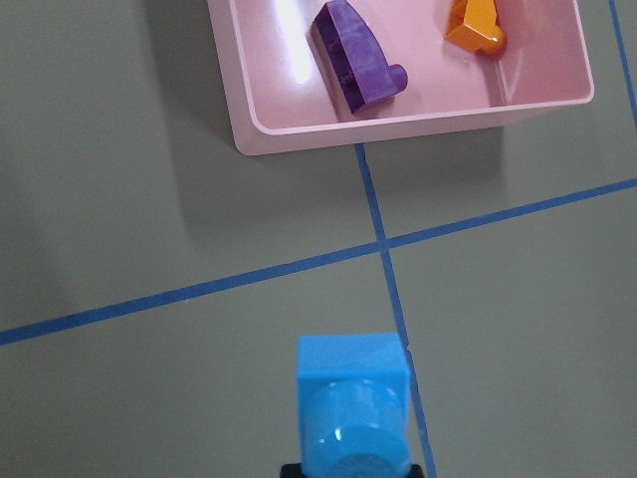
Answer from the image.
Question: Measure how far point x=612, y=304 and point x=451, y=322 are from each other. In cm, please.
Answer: ~23.1cm.

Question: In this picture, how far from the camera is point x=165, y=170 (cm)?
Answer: ~38.3cm.

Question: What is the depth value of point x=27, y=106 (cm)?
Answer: ~35.1cm.

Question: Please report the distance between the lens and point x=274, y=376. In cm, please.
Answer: ~40.5cm.

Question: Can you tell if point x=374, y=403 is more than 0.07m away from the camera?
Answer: Yes.

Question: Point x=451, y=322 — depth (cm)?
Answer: ~47.2cm.

